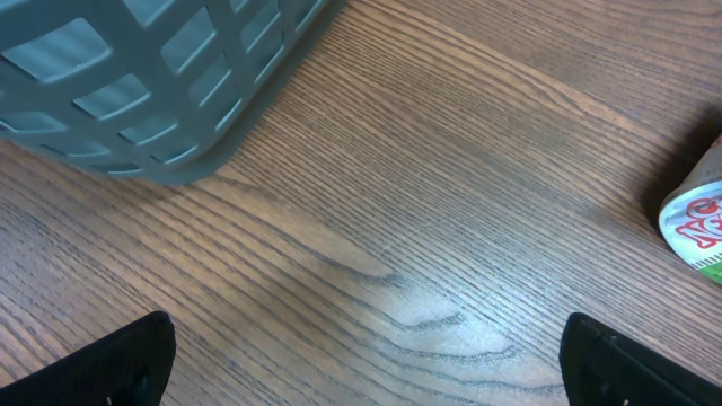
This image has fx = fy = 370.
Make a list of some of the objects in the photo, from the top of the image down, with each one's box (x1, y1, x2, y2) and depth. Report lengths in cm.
- gray plastic basket: [0, 0, 343, 184]; 12.6 cm
- cylindrical snack can: [659, 135, 722, 283]; 17.6 cm

